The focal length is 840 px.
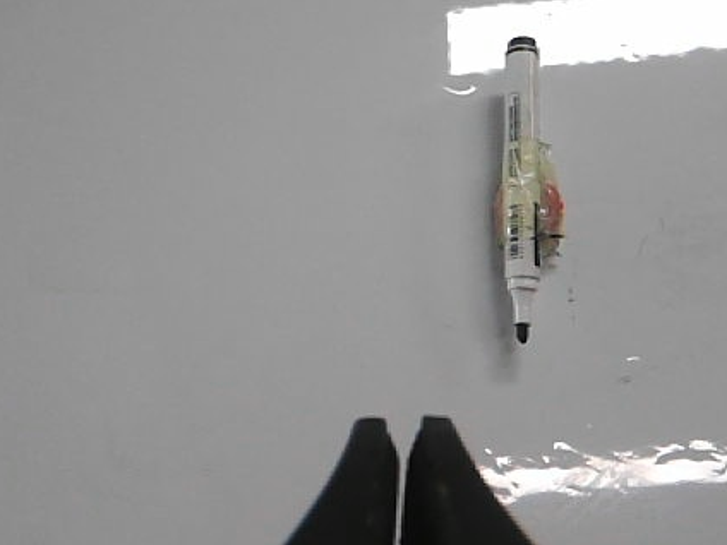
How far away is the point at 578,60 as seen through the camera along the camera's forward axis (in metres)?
0.398

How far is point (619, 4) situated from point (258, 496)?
0.932 ft

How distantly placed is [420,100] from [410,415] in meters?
0.148

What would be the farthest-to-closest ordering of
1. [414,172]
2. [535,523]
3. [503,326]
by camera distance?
[414,172], [503,326], [535,523]

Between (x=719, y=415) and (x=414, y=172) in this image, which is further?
(x=414, y=172)

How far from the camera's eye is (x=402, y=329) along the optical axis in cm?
35.8

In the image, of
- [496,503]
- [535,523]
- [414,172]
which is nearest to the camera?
[496,503]

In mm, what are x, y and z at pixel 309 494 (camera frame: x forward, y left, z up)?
(339, 21, -87)

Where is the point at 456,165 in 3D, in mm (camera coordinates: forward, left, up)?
(382, -43, 49)

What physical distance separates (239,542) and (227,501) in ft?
0.053

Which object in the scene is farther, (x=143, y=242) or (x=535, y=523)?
(x=143, y=242)

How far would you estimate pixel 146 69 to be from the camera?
0.406 m

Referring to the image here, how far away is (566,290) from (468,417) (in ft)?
0.228

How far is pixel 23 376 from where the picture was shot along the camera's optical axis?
359mm

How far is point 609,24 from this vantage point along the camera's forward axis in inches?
15.89

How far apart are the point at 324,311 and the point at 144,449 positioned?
90 mm

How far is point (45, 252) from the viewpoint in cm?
37.7

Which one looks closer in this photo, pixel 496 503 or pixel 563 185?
pixel 496 503

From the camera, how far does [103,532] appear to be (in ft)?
1.109

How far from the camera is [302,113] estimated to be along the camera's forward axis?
1.295ft

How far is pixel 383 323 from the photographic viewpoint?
0.360 m

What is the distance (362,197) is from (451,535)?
0.301 meters

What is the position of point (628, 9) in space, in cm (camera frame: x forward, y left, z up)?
(40.6, -13.0, 12.9)
